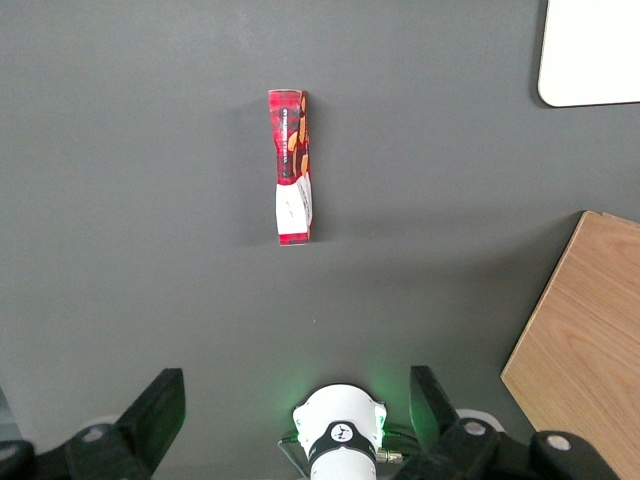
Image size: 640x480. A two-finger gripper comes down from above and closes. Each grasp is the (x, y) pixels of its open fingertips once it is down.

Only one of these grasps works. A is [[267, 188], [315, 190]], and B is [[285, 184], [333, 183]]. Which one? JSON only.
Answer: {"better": "A", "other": "finger_hits_object"}

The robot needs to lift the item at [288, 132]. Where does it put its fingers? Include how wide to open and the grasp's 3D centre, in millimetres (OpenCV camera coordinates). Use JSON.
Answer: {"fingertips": [[263, 169], [316, 173]], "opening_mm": 75, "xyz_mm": [-46, -104, 548]}

